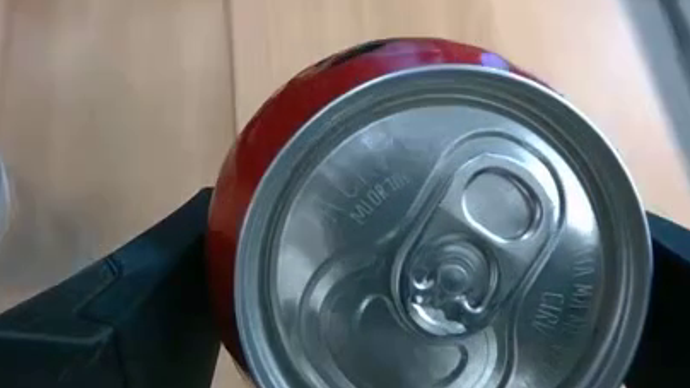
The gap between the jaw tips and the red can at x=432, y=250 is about 34 mm.
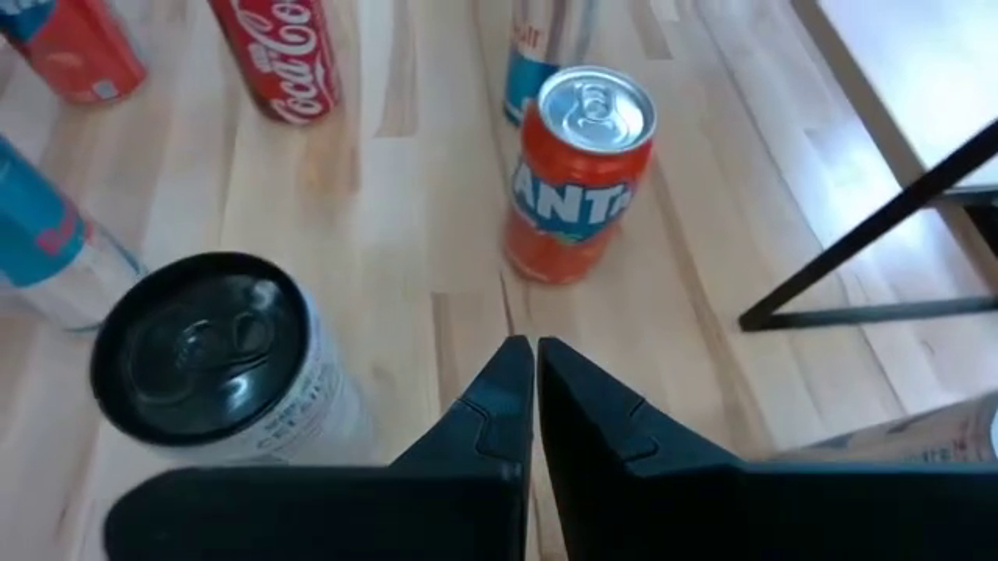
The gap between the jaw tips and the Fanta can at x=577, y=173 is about 136 mm.
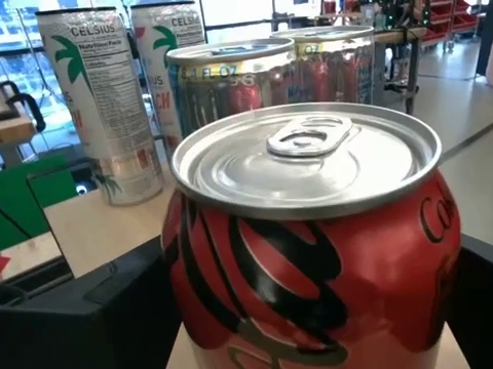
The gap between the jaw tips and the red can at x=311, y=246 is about 51 mm.
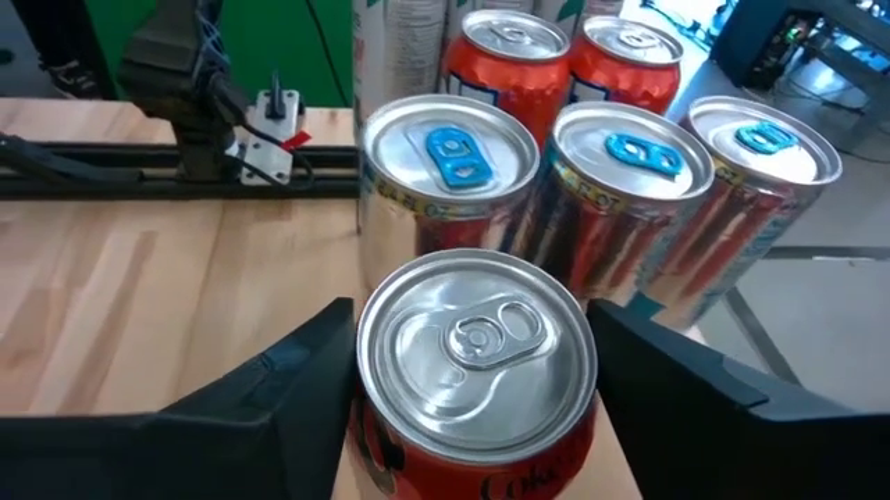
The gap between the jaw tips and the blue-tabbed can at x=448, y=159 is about 46 mm.
